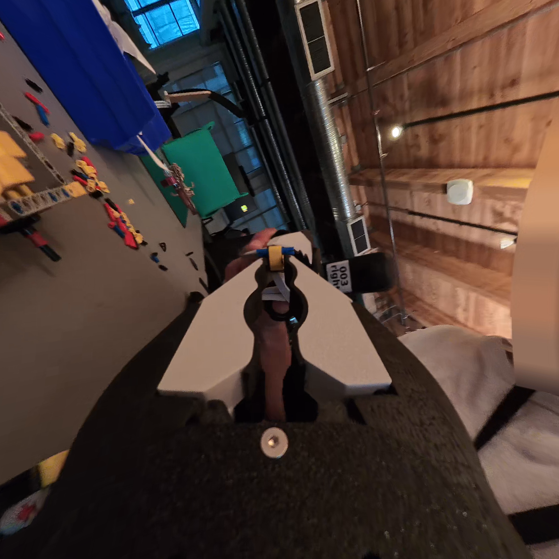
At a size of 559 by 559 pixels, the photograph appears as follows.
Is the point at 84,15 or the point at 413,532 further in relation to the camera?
the point at 84,15

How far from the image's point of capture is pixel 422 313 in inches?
169.32

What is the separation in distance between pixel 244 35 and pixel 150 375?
21.261ft

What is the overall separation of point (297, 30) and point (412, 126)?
69.97 inches

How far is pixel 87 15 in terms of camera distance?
0.906 feet

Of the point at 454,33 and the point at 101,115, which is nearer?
the point at 101,115

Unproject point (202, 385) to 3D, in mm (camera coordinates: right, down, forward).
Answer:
(-21, 29, 64)

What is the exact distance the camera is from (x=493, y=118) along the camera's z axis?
219.5 centimetres

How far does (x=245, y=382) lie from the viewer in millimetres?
70

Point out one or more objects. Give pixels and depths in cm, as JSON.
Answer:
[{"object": "blue pin", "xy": [287, 250], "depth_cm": 14.5}]

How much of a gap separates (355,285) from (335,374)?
0.224 metres

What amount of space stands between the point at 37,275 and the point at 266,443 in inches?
7.02

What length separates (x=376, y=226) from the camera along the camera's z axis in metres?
4.763

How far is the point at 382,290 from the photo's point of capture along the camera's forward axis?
0.861 feet

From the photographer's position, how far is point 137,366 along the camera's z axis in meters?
0.069

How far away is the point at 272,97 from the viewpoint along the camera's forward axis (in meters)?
4.860

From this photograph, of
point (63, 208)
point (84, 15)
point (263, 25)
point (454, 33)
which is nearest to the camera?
point (63, 208)

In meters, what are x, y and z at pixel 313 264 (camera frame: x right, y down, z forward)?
(0.035, -0.016, 0.247)
